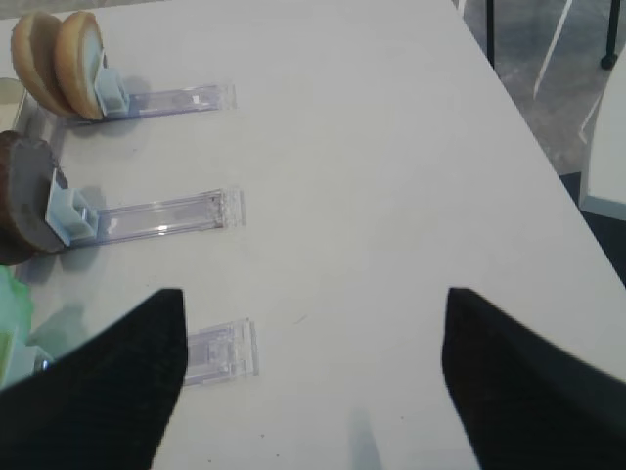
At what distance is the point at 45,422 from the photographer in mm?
62

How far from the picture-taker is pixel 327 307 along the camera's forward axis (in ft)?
1.084

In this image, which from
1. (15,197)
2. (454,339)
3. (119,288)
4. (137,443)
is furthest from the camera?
(119,288)

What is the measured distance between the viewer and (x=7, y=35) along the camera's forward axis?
1.783 feet

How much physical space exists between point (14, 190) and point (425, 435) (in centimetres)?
29.1

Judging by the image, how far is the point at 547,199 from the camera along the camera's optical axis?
38.9 centimetres

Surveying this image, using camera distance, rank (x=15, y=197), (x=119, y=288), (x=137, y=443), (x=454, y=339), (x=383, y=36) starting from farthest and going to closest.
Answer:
(x=383, y=36)
(x=119, y=288)
(x=15, y=197)
(x=454, y=339)
(x=137, y=443)

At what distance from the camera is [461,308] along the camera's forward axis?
109mm

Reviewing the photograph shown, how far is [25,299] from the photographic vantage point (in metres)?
0.321

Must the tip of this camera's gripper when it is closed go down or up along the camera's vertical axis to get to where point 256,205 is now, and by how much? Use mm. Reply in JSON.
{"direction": "up", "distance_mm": 37}

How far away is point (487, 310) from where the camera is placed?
0.342 feet

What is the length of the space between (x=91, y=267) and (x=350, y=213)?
0.649ft

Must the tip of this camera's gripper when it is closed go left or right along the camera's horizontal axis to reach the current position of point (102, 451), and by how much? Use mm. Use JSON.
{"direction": "left", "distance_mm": 33}

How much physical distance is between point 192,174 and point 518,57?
1.546m

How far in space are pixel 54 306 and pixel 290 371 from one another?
17.2cm

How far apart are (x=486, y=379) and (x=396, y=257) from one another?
0.849 ft

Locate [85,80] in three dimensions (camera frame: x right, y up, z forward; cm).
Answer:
(-18.8, 11.4, 39.3)

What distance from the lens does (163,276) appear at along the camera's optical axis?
0.348 m

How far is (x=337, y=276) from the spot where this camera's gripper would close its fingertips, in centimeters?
22.4

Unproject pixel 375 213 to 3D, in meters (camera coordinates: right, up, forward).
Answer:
(0.047, 0.005, 0.380)

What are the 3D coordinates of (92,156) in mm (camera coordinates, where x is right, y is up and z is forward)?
(-195, 56, 420)

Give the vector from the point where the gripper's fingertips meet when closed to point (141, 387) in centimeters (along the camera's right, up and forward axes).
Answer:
(-3.3, -0.7, -3.0)

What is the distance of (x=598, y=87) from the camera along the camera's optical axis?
152.0 cm

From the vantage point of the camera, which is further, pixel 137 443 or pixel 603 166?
pixel 603 166

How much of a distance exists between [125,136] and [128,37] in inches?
6.38

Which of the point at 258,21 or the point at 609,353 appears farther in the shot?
the point at 258,21

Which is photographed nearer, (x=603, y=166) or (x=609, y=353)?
(x=609, y=353)
